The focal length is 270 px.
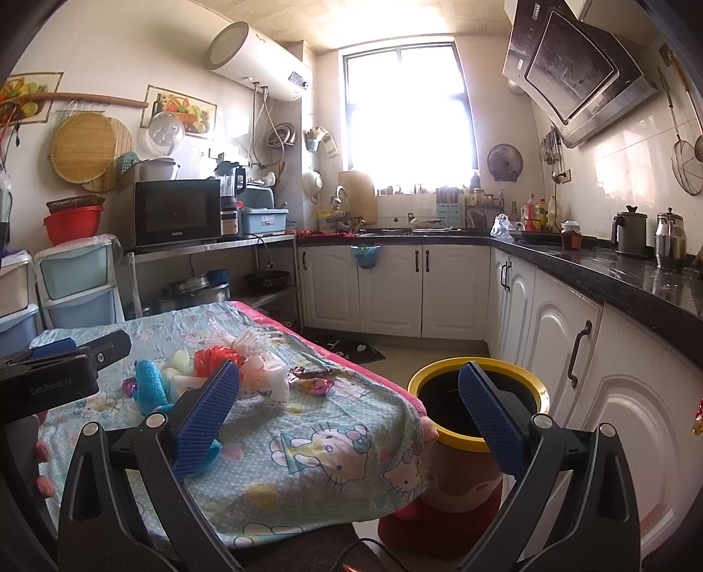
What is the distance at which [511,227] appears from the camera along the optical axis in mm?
1351

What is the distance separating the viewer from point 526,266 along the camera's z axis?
742 millimetres

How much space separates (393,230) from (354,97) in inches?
55.94

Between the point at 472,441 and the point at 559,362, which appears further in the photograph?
the point at 559,362

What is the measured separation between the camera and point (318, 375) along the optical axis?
424 millimetres

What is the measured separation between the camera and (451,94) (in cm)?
179.2

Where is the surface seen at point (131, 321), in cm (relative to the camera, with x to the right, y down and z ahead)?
(-71.1, 10.7, 66.4)

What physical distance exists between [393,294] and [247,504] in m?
1.548

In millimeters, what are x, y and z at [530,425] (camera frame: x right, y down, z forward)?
(58, 43, 63)

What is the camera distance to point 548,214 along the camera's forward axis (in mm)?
1329

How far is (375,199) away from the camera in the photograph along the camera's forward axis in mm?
2123

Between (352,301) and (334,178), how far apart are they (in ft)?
3.681

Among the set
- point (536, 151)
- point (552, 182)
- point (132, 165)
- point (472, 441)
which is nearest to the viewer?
point (472, 441)

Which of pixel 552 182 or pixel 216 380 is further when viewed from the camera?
pixel 552 182

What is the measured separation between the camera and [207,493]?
0.587 ft

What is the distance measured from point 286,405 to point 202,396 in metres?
0.295

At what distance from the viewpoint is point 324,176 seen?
2.219 meters
